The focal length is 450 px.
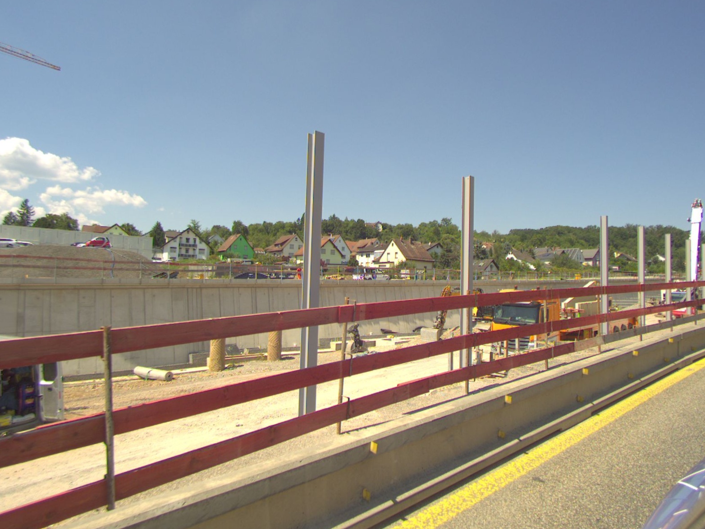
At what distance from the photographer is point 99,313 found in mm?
24341

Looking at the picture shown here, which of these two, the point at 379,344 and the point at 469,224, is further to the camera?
the point at 379,344

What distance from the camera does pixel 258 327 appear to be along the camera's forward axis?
31618 mm

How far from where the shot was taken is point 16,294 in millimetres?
21920

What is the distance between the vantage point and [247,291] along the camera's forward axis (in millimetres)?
31650

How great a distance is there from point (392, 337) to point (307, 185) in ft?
102

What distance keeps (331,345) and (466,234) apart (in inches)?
957

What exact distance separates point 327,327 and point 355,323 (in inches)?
136

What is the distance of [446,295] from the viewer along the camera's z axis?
4999 millimetres

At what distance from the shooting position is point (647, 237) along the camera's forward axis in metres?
21.7

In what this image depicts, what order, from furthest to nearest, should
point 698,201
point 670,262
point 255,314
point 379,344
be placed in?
point 698,201 > point 379,344 > point 255,314 > point 670,262

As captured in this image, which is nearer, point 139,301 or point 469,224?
point 469,224

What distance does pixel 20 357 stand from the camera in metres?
11.6

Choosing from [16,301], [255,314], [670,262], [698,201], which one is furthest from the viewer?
[698,201]

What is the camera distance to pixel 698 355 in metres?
7.40

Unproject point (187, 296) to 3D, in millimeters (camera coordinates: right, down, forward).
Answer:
(-10699, 1962, 28567)

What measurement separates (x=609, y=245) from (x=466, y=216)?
990cm

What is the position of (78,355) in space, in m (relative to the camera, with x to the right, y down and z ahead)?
(-14.59, 4.63, 23.23)

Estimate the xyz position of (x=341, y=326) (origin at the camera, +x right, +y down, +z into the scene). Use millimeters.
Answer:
(-966, 4791, 36315)

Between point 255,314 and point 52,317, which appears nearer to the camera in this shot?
point 52,317

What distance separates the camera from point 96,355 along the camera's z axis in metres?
23.8

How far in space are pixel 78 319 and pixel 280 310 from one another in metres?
13.4

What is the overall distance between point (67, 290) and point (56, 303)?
0.86 meters
